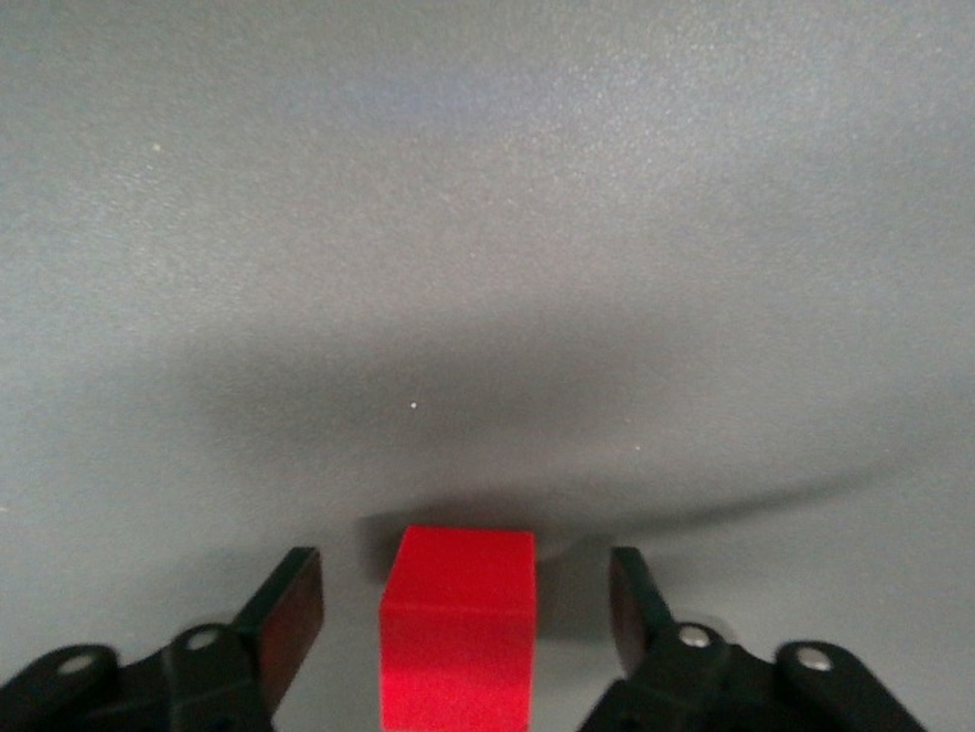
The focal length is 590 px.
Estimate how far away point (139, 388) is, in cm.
15.1
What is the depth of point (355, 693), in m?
0.170
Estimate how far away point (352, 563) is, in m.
0.161
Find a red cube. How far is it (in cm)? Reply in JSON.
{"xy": [459, 601], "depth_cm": 12.6}
